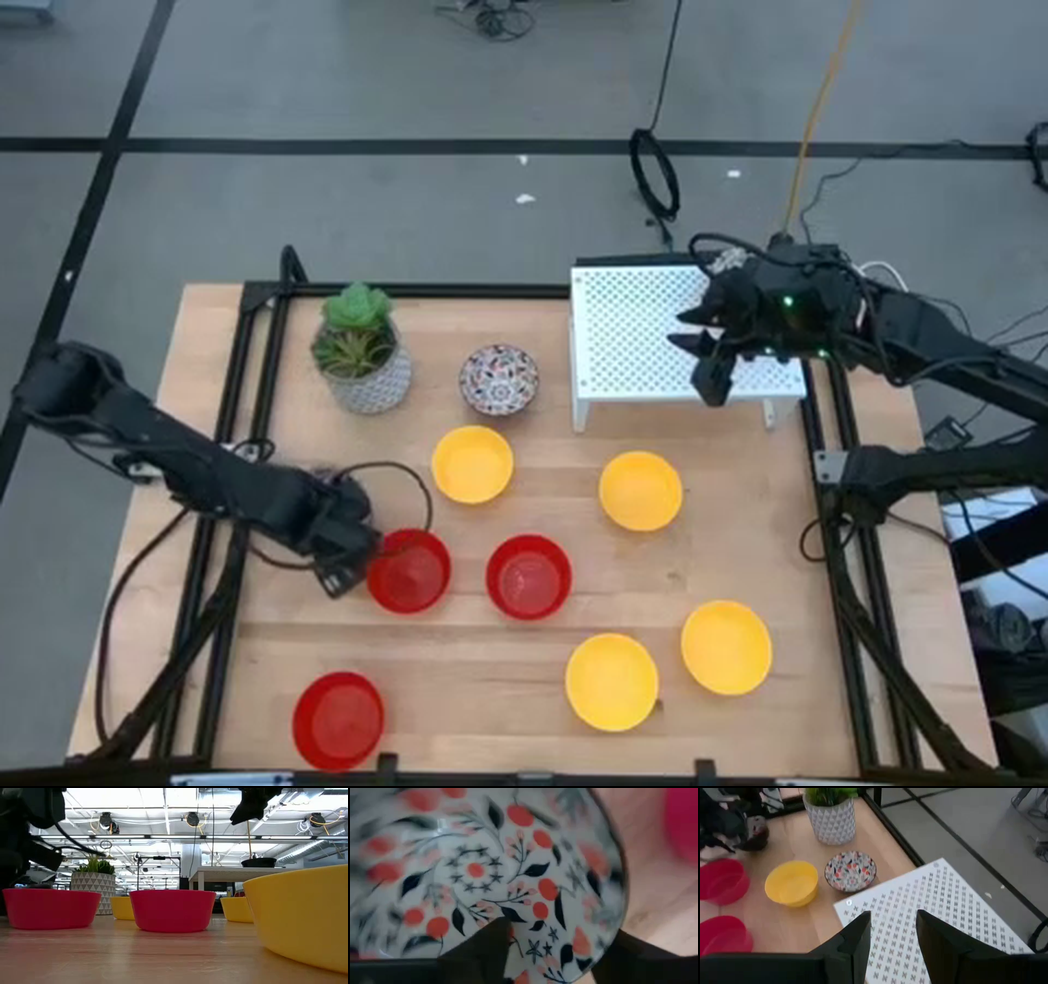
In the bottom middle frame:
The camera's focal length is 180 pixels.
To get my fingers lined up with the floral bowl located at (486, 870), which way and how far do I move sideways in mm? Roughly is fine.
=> left: 30 mm
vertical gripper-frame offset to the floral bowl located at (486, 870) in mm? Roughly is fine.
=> up: 33 mm
